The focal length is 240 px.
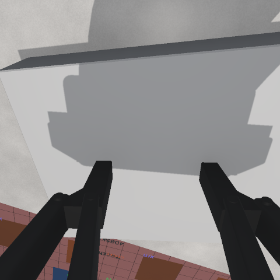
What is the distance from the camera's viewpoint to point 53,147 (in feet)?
0.503

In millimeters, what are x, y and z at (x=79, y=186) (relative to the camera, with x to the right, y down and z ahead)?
(-43, 33, 169)

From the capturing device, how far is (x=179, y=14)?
139 mm

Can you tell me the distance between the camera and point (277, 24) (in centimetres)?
13.7

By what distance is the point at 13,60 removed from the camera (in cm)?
16.3

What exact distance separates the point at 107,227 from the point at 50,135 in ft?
0.288

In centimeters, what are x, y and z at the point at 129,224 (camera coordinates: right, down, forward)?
(-0.8, 6.5, 18.4)

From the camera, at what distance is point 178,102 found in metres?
0.129

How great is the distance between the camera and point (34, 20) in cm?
14.9

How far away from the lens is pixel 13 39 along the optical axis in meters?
0.156

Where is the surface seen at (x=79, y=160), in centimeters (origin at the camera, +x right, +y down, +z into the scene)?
(-4.0, 1.4, 15.7)

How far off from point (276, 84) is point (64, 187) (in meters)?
0.146

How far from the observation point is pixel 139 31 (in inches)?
5.75

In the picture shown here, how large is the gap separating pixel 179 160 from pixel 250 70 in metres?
0.063

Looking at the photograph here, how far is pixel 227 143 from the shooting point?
13.8 cm

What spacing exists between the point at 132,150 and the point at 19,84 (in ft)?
0.248

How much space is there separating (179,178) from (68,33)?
117 millimetres

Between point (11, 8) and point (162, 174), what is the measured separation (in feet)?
0.462
